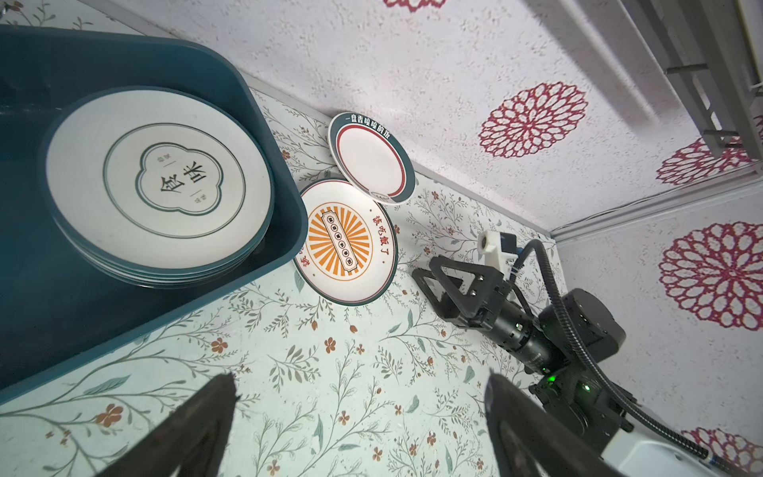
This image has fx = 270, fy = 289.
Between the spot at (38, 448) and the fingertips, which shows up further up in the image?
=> In the image, the fingertips appear further up.
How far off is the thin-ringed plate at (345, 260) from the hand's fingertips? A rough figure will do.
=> 29 centimetres, roughly.
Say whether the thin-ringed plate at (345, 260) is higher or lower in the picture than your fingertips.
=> The thin-ringed plate at (345, 260) is higher in the picture.
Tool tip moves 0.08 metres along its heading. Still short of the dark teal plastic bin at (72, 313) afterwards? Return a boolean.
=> True
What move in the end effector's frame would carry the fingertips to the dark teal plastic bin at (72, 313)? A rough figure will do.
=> In the end effector's own frame, reaching the dark teal plastic bin at (72, 313) takes a move of 24 centimetres to the left, 7 centimetres down and 12 centimetres forward.
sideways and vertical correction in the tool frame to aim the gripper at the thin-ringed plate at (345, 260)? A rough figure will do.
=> To line the gripper up with the thin-ringed plate at (345, 260) in its own frame, it should move 2 centimetres to the left and 11 centimetres down.
